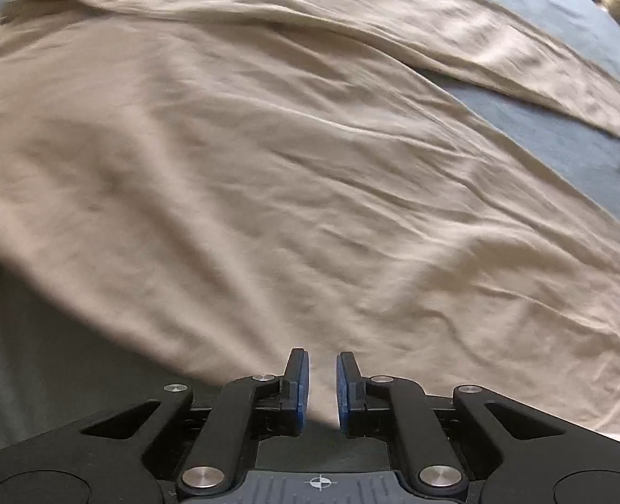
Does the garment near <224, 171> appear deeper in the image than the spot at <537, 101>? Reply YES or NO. NO
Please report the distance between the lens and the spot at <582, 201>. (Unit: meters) 0.304 meters
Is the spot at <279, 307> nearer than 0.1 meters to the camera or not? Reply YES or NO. NO
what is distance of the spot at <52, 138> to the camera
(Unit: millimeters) 212 millimeters
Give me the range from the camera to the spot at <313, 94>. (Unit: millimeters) 267 millimeters
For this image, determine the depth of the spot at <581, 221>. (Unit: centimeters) 29.2 centimeters
